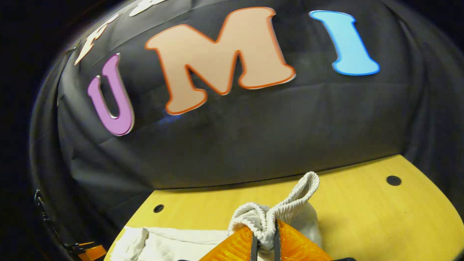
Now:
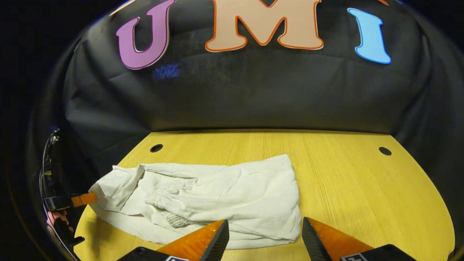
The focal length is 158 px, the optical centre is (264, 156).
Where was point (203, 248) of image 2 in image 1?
on the gripper
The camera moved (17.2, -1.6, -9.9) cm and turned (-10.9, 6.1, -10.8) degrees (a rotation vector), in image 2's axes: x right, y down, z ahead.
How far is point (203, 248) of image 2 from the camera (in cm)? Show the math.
Same point in image 1: it moves with the camera, so can't triangulate
Depth by eye ≈ 9.0 cm
